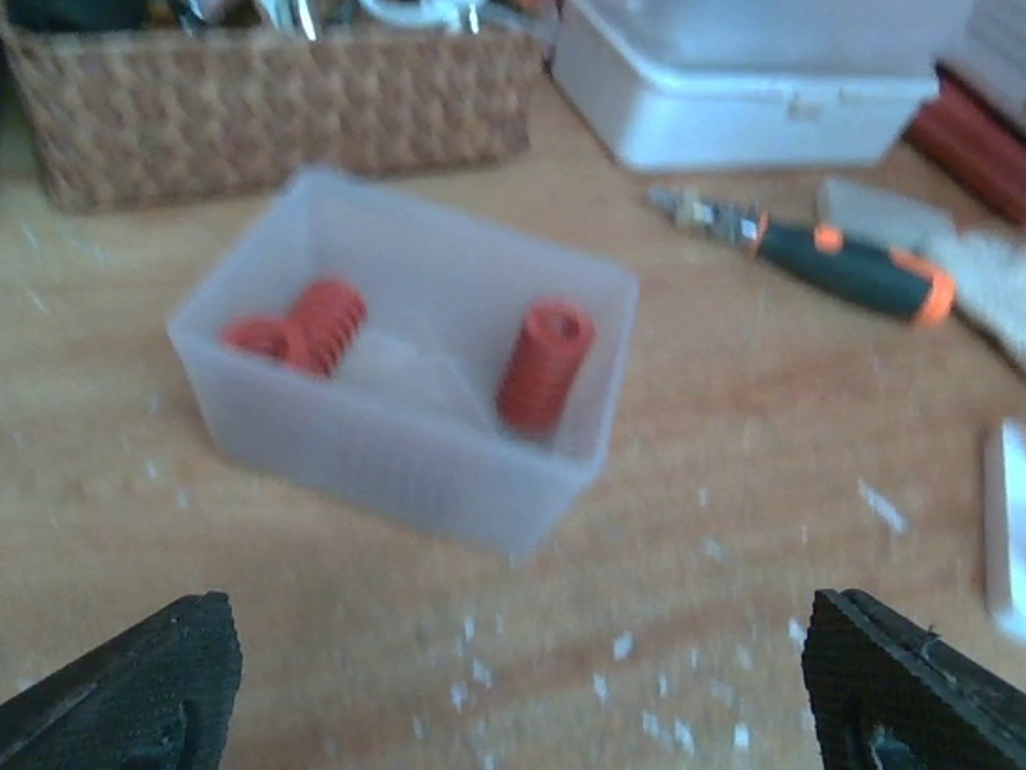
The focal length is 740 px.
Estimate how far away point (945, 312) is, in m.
0.466
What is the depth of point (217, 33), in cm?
34.5
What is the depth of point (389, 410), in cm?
22.6
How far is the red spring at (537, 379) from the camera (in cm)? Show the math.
True span: about 5.9 cm
Opposite edges: (516, 429), (569, 304)
Span in pixels = sqrt((569 - 516)^2 + (429 - 304)^2) = 136 px
Distance from the camera = focal length * true span / span in pixels = 740 * 5.9 / 136 = 32.1 cm
